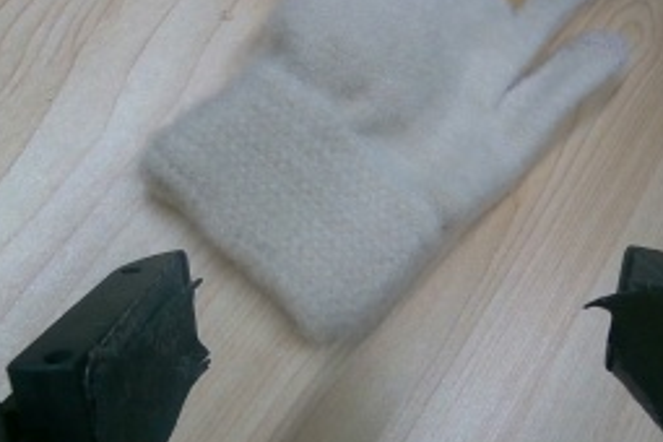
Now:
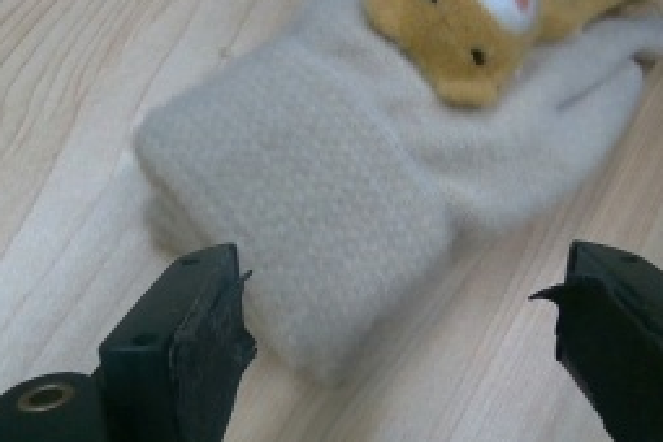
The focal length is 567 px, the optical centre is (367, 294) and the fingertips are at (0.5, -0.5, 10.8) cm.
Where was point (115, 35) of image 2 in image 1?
out of view
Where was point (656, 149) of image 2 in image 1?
[641, 139]
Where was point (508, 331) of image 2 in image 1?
[490, 302]
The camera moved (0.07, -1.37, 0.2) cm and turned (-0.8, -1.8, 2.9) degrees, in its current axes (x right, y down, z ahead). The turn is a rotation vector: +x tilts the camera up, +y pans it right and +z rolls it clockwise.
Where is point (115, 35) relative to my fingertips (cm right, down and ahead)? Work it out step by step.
In image 1: out of view, so can't triangulate
Depth by eye ≈ 18.1 cm
Right of the camera = (x − centre x) × depth ÷ focal length = (115 − 367) × 18.1 ÷ 567 = -8.0 cm
Down from the camera = (y − centre y) × depth ÷ focal length = (35 − 294) × 18.1 ÷ 567 = -8.3 cm
Offset = (right, down, depth) − fingertips = (-8.0, -8.3, 18.1) − (0.5, -0.5, 10.8) = (-8.5, -7.8, 7.3) cm
If I closed now, would that point be between the fingertips? no
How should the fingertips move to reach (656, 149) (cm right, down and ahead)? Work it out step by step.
In image 1: (641, 139)
Lens distortion: small
Corrected for the turn = (641, 139) rotated by (0.8, 1.8, -2.9) degrees = (656, 114)
Shift in y = 114 − 149 = -35 px
Pixels from centre = 114 − 294 = -180 px
Depth = (focal length × move down − pixels from centre × move ahead) ÷ shift = (567 × (-1.37) − (-180) × 0.2) ÷ (-35) = (-776.79 − (-36)) ÷ (-35) = -740.79 ÷ (-35) = 21.2 cm
Right of the camera = (x − centre x) × depth ÷ focal length = (656 − 367) × 21.2 ÷ 567 = 10.8 cm
Down from the camera = (y − centre y) × depth ÷ focal length = (149 − 294) × 21.2 ÷ 567 = -5.4 cm
Offset = (right, down, depth) − fingertips = (10.8, -5.4, 21.2) − (0.5, -0.5, 10.8) = (10.3, -4.9, 10.4) cm
If I closed now, would that point be between the fingertips? no
